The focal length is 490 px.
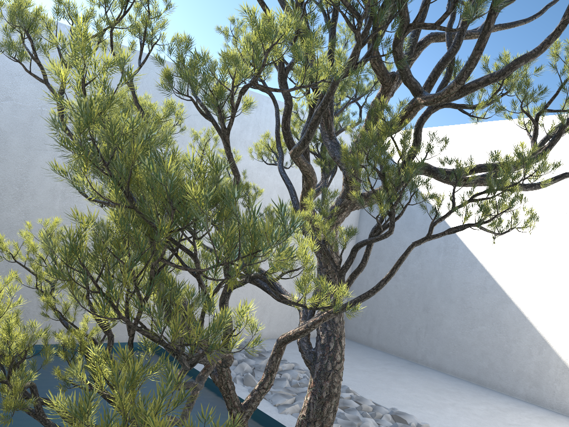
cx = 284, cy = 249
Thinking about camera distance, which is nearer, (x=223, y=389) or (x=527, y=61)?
(x=527, y=61)

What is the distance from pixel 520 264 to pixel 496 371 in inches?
42.9

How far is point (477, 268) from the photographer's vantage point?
520cm

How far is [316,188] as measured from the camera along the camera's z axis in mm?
2685

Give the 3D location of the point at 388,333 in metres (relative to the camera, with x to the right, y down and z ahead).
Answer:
(1.27, 1.03, 6.03)

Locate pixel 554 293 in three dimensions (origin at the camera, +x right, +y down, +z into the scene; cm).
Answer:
(251, 41, 458)

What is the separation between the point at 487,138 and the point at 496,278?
149cm

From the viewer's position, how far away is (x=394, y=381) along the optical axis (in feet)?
15.5

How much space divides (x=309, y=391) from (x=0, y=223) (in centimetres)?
312

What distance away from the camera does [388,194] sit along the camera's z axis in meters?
1.62

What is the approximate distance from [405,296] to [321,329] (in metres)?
3.75

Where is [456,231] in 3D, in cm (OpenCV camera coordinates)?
(60, -6, 170)

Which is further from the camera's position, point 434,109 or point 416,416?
point 416,416

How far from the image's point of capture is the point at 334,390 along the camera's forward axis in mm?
2266

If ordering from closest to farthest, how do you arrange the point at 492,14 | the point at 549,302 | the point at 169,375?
the point at 169,375, the point at 492,14, the point at 549,302

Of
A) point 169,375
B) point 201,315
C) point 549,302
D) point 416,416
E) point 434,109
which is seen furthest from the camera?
point 549,302

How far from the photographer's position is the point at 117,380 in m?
0.69

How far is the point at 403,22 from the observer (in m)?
1.40

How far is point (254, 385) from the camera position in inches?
157

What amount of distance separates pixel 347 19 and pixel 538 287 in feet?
13.6

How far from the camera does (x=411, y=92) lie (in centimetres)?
168

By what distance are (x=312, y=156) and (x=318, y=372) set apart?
13.3ft

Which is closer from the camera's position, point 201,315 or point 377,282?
point 201,315
